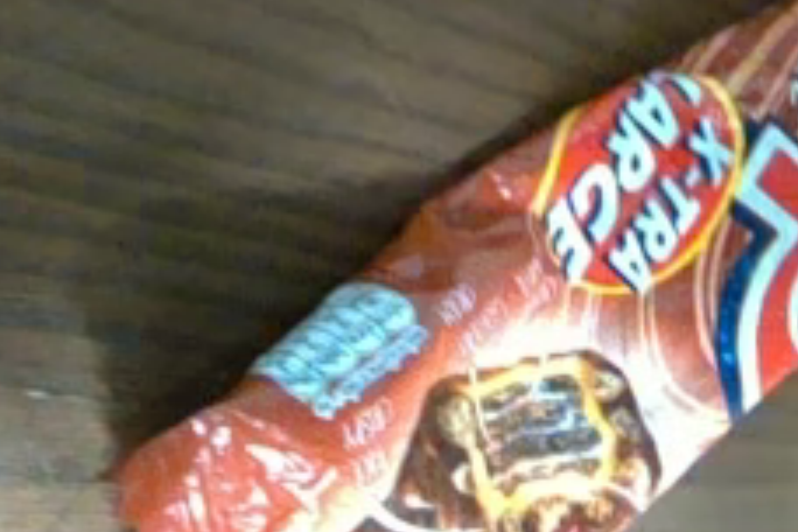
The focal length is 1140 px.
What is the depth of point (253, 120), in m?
0.116
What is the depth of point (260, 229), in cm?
11.9
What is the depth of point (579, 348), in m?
0.134
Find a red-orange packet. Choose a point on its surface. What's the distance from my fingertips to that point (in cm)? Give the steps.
Where the fingertips would meet: pixel (351, 528), depth: about 9.5 cm
Red-orange packet: pixel (600, 295), depth: about 13.8 cm
Ahead = object depth - fingertip depth = 13.8 - 9.5 = 4.3 cm
Right of the fingertips: about 3.0 cm
Down from the fingertips: about -1.2 cm
Distance = sqrt(ahead^2 + right^2 + down^2) = sqrt(4.3^2 + 3.0^2 + (-1.2)^2) = 5.4 cm
